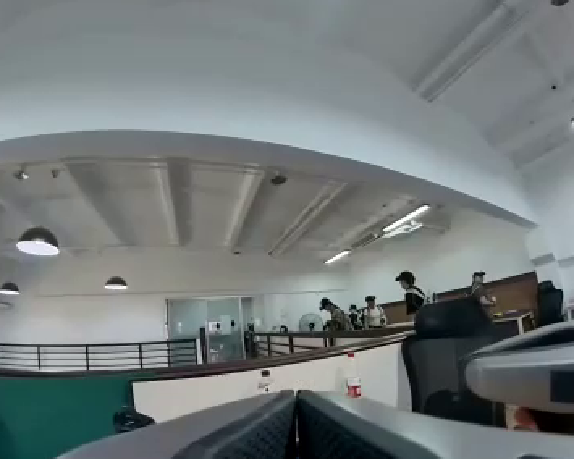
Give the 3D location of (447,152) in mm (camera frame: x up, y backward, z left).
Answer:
(826, -2211, -1592)

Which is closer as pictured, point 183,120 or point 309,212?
point 183,120

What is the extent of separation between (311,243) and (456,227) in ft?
10.480

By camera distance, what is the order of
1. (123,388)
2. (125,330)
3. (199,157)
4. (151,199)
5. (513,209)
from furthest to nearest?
1. (125,330)
2. (151,199)
3. (513,209)
4. (199,157)
5. (123,388)

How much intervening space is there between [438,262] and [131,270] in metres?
6.776

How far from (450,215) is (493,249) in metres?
1.196

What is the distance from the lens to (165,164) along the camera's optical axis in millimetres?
3355

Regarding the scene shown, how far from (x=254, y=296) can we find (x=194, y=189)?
9.265 feet

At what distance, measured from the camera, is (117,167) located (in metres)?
3.177

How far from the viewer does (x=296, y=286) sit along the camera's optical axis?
5.399 metres

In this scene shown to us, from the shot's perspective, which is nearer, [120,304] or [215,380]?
[215,380]

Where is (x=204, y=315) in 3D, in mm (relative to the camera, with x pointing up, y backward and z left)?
(-1948, -5191, 1917)

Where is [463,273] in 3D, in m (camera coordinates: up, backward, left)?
(-0.761, -4.132, -3.480)

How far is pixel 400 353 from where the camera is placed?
1.067 meters

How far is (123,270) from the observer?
4963mm

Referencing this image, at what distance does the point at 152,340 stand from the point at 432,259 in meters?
6.462

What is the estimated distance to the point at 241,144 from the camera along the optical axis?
4.406 ft

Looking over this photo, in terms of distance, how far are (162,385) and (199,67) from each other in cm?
181.0

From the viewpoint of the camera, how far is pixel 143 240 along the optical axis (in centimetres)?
511.4

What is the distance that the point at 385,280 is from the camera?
16.864ft

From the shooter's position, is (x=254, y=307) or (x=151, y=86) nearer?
(x=151, y=86)

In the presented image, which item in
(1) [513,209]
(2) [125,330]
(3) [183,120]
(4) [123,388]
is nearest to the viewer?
(4) [123,388]

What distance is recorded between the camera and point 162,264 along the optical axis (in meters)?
5.283
